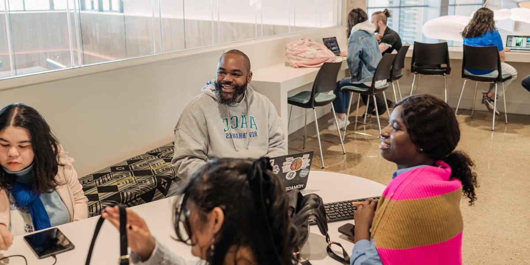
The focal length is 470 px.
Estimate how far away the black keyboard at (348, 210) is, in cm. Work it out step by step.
Opposite edges: (308, 222), (379, 196)
Actual size parallel to the image plane ≈ 27.0 cm
Apparent size = √((379 - 308)² + (222 - 196)²) = 76 px
Depth = focal length × actual size / apparent size = 470 × 27.0 / 76 = 167.0 cm
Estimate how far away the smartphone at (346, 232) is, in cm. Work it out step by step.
Opposite edges: (350, 223), (350, 239)
Actual size parallel to the image plane ≈ 5.4 cm
Apparent size = 239 - 223 = 16 px
Depth = focal length × actual size / apparent size = 470 × 5.4 / 16 = 158.6 cm
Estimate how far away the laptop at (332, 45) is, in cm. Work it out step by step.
Opposite edges: (330, 37), (336, 55)
Actual size parallel to the image plane ≈ 24.0 cm
Apparent size = √((336 - 330)² + (55 - 37)²) = 19 px
Depth = focal length × actual size / apparent size = 470 × 24.0 / 19 = 593.7 cm
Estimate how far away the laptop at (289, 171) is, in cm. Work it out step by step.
Opposite edges: (270, 161), (312, 161)
Actual size parallel to the image plane ≈ 15.6 cm
Apparent size = 312 - 270 = 42 px
Depth = focal length × actual size / apparent size = 470 × 15.6 / 42 = 174.6 cm
